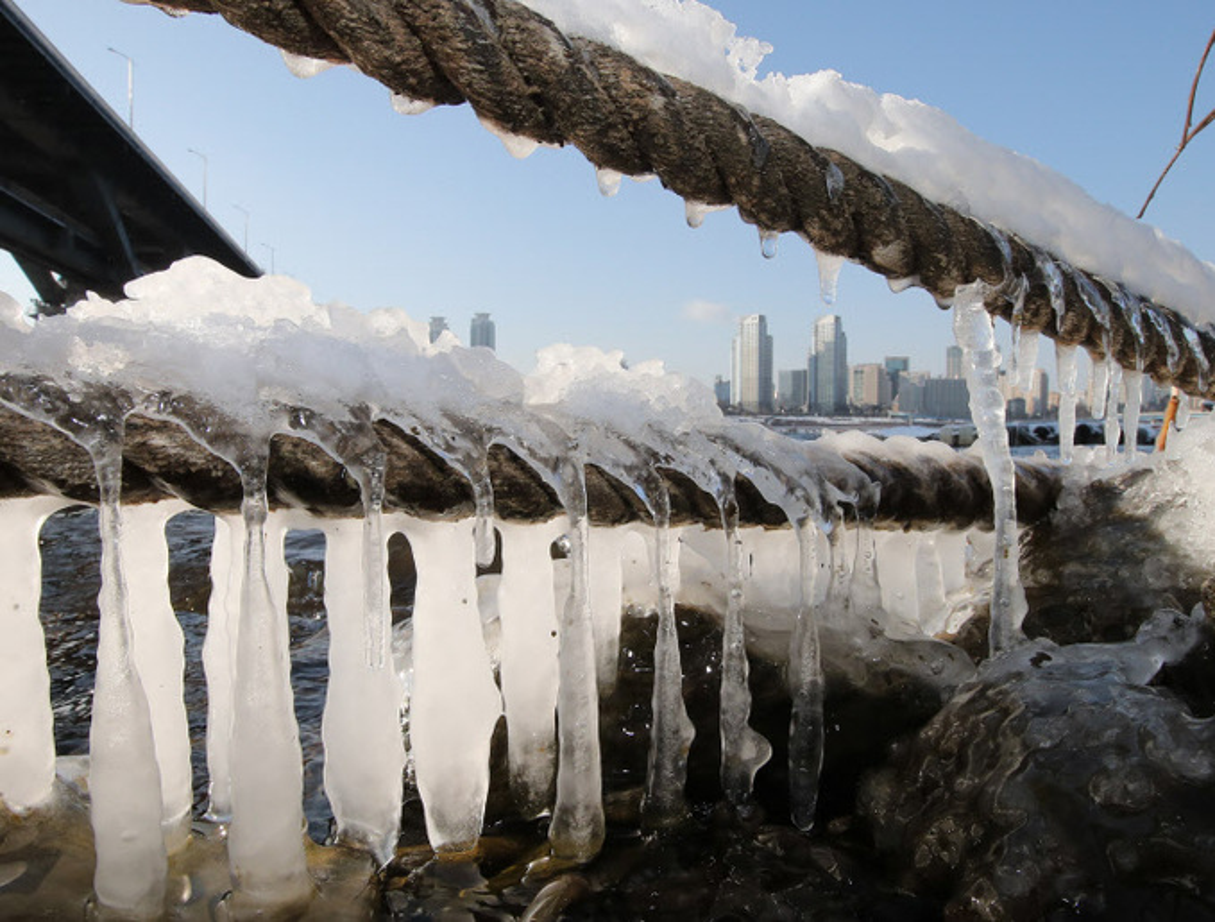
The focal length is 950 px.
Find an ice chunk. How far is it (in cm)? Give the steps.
Position in the image: (263, 718)
Edge pixels: (256, 461), (271, 901)
Size in pixels = sqrt((271 - 256)**2 + (901 - 461)**2) = 440 px
Actual size ~ 25.0 cm
Distance = focal length * actual size / size in pixels = 950 * 25.0 / 440 = 54.0 cm
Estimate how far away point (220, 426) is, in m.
0.517
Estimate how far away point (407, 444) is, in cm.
58.9
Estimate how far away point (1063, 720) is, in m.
0.667
